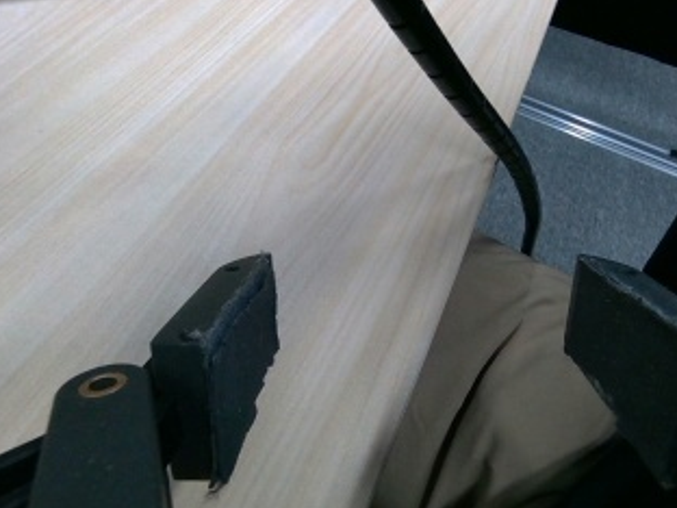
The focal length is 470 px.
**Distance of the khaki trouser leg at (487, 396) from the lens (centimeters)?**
Around 22.1 cm.

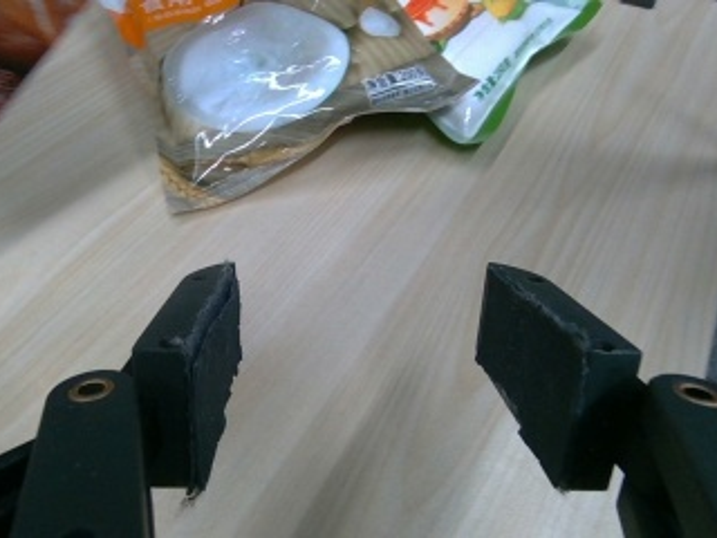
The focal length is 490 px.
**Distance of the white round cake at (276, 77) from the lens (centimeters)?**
Around 22.8 cm.

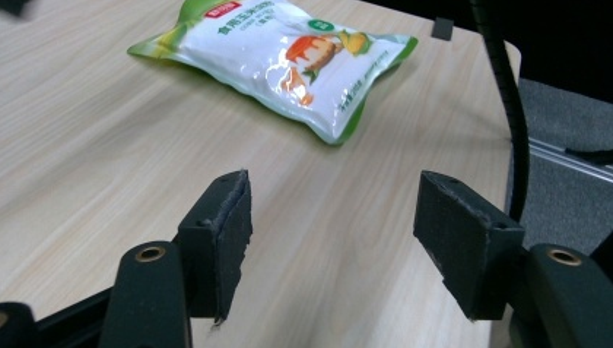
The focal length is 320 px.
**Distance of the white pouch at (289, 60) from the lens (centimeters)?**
Around 24.4 cm.

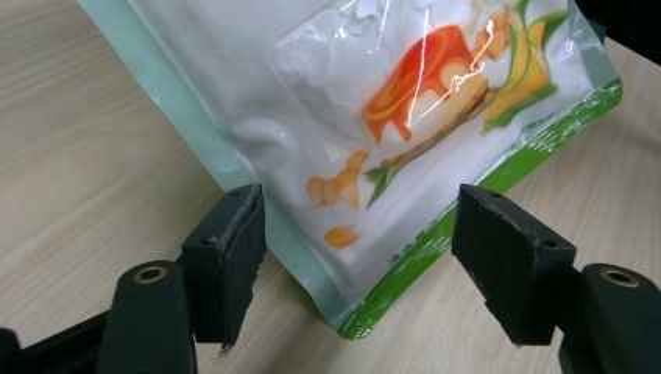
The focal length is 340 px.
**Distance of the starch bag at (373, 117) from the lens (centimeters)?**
Around 10.8 cm.

